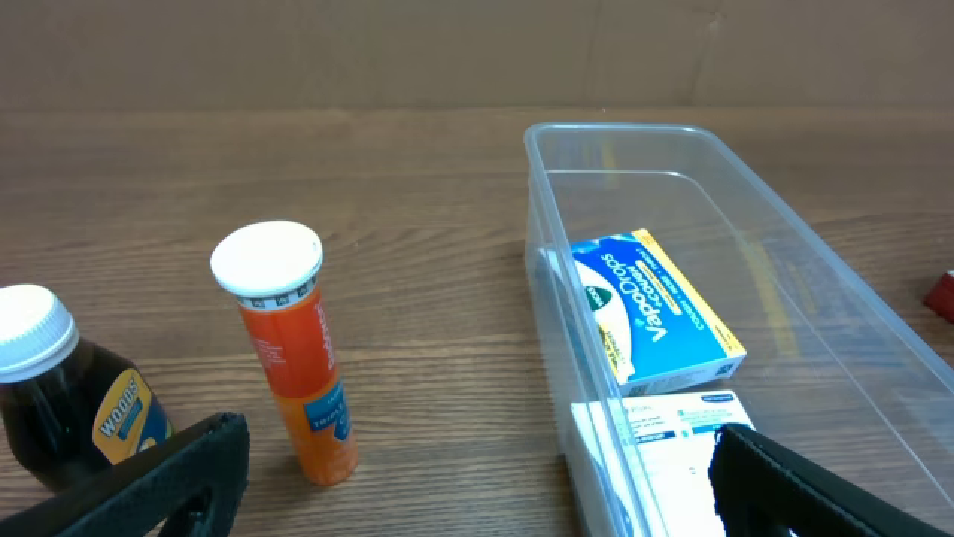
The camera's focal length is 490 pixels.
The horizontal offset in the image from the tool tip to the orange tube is 6.6 cm to the left.
